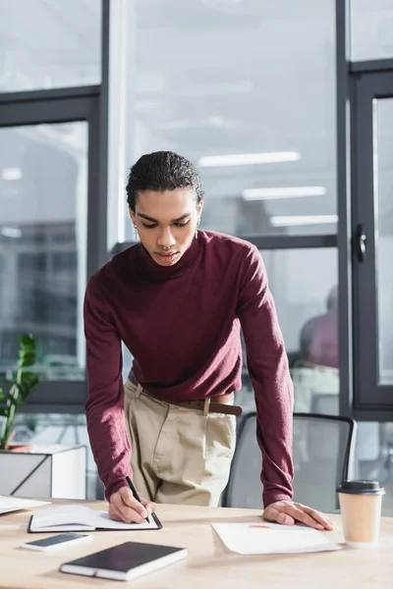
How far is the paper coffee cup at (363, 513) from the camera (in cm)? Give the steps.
Edges: (360, 480), (360, 546)
Real span parallel to the image plane ≈ 11.2 cm
Apparent span = 546 - 480 = 66 px
Focal length ≈ 740 px
Depth = focal length × real span / apparent span = 740 × 11.2 / 66 = 125.6 cm
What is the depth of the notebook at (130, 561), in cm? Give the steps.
Edges: (59, 569), (186, 550)
Real span parallel to the image plane ≈ 19.3 cm
Apparent span = √((186 - 59)² + (569 - 550)²) = 128 px
Depth = focal length × real span / apparent span = 740 × 19.3 / 128 = 111.6 cm
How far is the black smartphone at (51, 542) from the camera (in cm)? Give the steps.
Edges: (27, 549), (86, 534)
Real span parallel to the image plane ≈ 10.4 cm
Apparent span = √((86 - 27)² + (549 - 534)²) = 61 px
Depth = focal length × real span / apparent span = 740 × 10.4 / 61 = 126.2 cm
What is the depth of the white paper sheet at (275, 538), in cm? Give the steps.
Edges: (212, 524), (339, 548)
Real span parallel to the image plane ≈ 22.5 cm
Apparent span = √((339 - 212)² + (548 - 524)²) = 129 px
Depth = focal length × real span / apparent span = 740 × 22.5 / 129 = 129.1 cm
